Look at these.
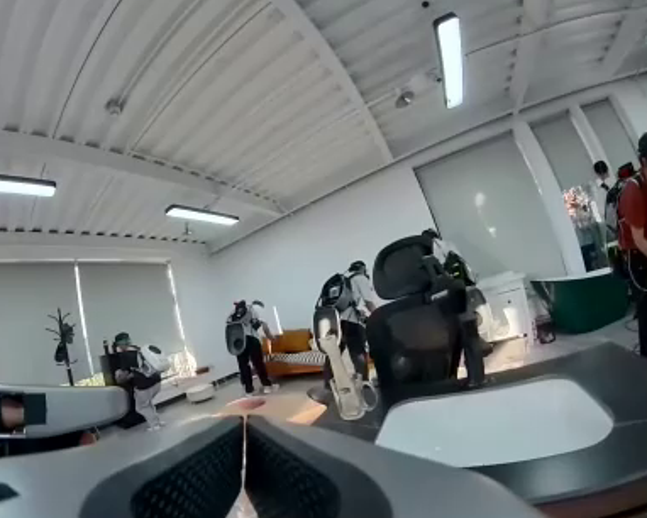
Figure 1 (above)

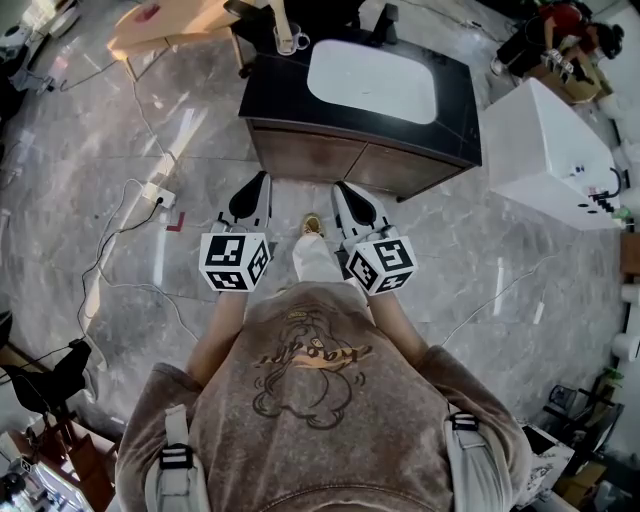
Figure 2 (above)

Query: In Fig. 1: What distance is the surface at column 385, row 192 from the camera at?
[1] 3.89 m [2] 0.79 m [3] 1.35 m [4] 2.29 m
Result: 1
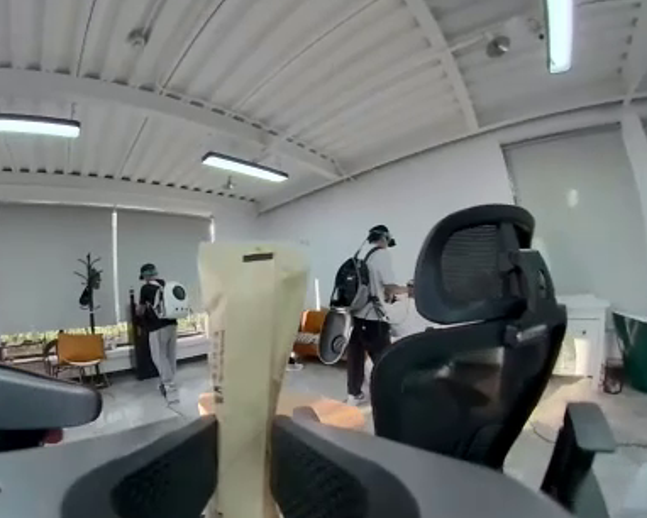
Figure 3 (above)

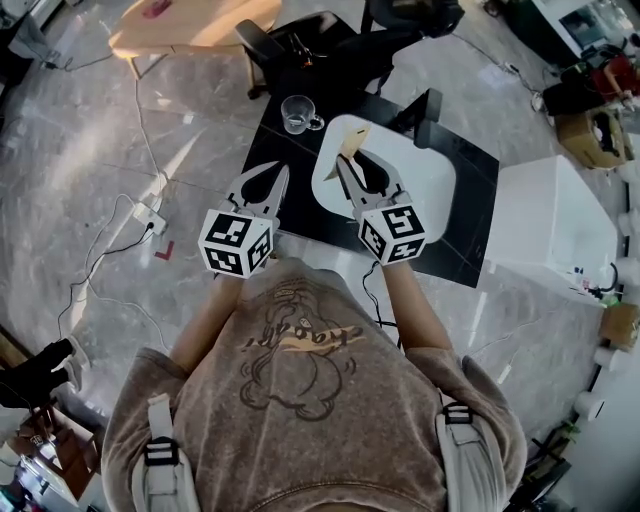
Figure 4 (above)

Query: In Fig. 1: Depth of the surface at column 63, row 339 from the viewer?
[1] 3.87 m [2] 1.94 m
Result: 2
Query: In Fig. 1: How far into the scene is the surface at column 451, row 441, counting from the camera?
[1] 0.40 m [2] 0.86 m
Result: 1
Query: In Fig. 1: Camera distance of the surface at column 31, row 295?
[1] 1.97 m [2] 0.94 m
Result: 1
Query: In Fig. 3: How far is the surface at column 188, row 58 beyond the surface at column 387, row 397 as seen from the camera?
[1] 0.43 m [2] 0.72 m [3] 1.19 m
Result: 3
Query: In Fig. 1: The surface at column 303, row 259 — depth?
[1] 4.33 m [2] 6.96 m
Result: 1
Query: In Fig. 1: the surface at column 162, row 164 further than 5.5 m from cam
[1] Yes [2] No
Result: 2
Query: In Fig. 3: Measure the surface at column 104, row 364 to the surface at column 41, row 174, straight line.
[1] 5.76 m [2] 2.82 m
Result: 2
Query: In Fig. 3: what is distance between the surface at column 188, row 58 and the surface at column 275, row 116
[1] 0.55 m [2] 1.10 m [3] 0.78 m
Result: 2
